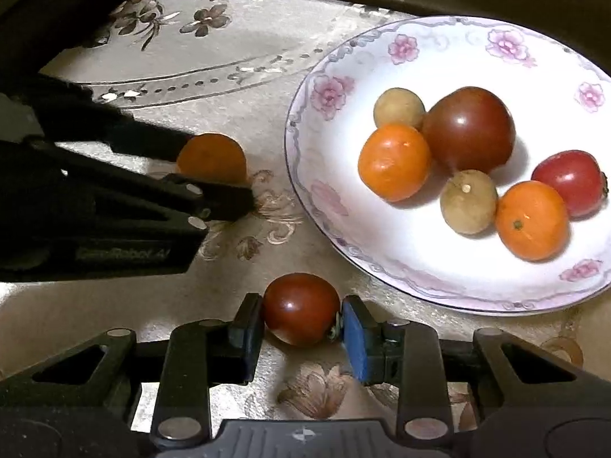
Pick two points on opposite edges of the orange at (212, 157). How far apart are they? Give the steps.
True size ≈ 3.4 cm
Endpoints: (179, 153), (247, 162)
Size in pixels = √((247 − 179)² + (162 − 153)²) = 69 px
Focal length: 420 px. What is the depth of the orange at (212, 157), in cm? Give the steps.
Distance = focal length × true size / size in pixels = 420 × 3.4 / 69 = 20.7 cm
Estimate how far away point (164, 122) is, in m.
0.255
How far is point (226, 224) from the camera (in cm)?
20.5
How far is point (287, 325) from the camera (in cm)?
13.7
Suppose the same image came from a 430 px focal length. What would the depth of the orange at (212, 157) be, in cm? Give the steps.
Distance = focal length × true size / size in pixels = 430 × 3.4 / 69 = 21.2 cm
